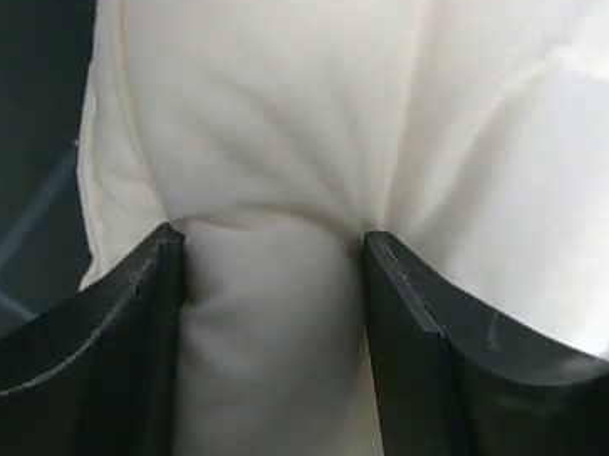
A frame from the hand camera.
Operator: What is the distance between point column 418, row 290 and point column 567, row 12, measured point to point (cm)?
Robot: 10.6 cm
Operator: Report the depth value at point column 207, row 51. (Unit: cm)
Robot: 14.4 cm
Operator: What's the depth of point column 145, row 317 in this frame (cm)?
Robot: 10.5 cm
